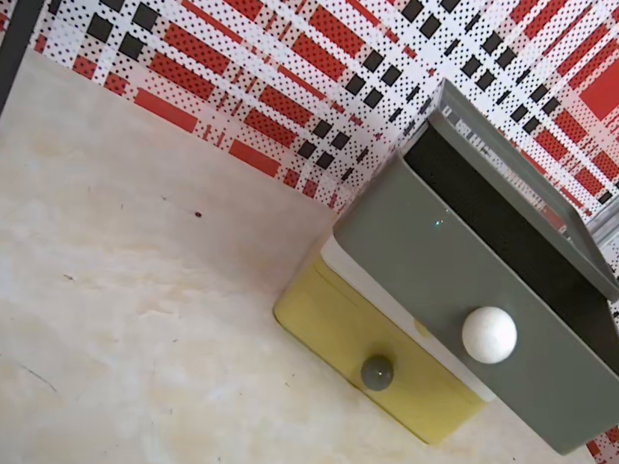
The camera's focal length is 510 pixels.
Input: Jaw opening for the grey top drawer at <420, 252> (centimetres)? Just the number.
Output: 5.5
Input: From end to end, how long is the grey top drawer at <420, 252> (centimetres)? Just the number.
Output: 18.8
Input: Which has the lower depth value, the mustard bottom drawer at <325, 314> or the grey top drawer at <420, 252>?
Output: grey top drawer
